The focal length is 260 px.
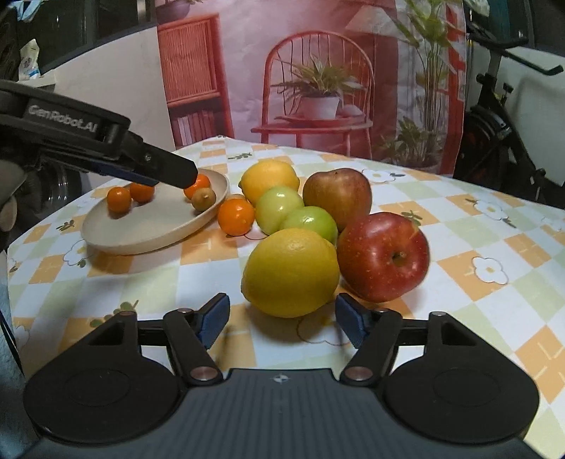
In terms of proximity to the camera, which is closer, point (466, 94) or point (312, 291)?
point (312, 291)

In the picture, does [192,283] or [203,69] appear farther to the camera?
[203,69]

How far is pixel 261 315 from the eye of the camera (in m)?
0.18

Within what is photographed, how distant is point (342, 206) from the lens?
0.22 m

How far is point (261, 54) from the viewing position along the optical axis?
2.347 ft

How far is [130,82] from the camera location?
90.4 cm

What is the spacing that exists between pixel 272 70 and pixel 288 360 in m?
0.86

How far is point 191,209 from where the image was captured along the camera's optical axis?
0.30m

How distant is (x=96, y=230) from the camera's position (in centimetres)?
27.0

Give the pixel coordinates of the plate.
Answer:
(148, 230)

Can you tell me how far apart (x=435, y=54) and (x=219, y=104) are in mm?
896

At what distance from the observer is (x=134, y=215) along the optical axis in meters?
0.31

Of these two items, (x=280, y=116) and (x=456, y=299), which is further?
(x=280, y=116)

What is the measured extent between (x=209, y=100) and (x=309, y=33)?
1.336ft

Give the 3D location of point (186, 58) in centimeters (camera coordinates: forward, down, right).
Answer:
(67.1, -55.7, -30.2)

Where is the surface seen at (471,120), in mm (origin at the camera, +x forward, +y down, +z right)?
(932, -539, 915)

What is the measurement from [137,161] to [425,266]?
18.4cm

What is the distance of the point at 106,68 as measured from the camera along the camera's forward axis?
83.5cm
